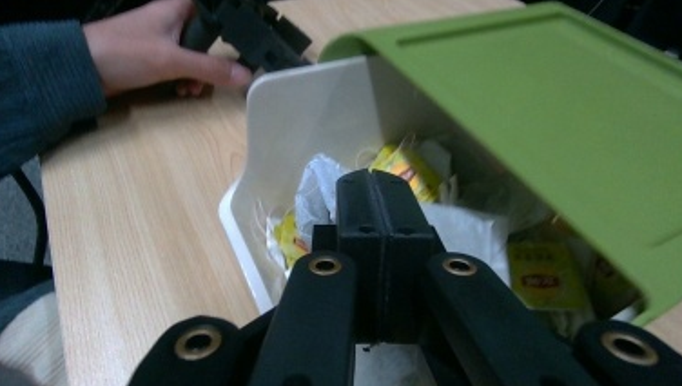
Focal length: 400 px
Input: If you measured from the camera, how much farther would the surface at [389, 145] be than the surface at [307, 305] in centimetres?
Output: 15.6
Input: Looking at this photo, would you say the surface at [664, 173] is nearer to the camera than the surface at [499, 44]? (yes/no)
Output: yes
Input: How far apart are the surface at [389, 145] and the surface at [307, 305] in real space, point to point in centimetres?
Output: 16.5
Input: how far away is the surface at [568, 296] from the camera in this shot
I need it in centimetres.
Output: 16.0
